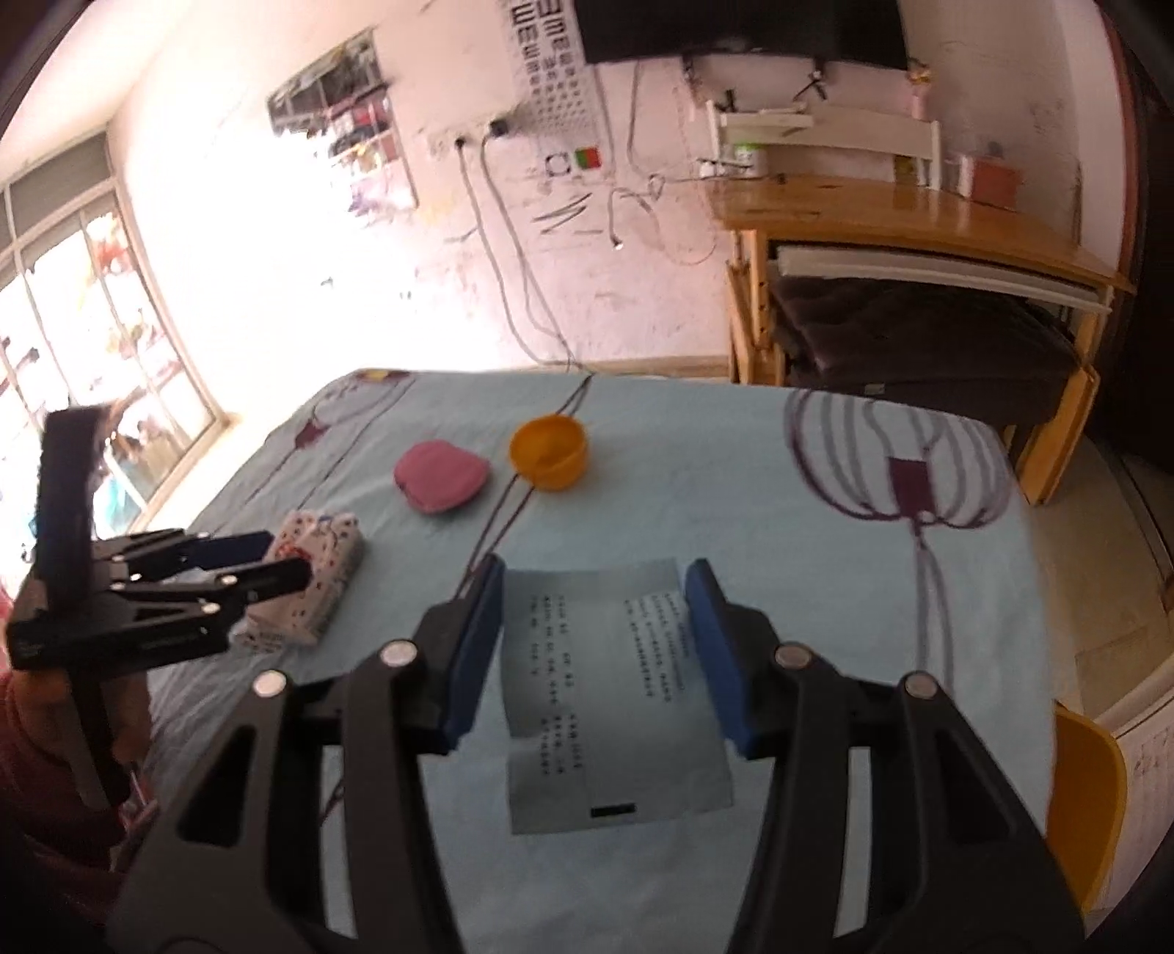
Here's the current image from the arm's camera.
How far does the camera sit from the pack? A rough figure will do. -> Its depth is about 198 mm.
What's the distance from my viewpoint to the orange bowl? A rough figure will do. -> I'd say 243 mm.
what is distance of the printed paper slip to the camera
A rough figure will do. -> Around 91 mm.
Looking at the orange bowl, how wide is it? A rough figure will do. -> I'd say 42 mm.
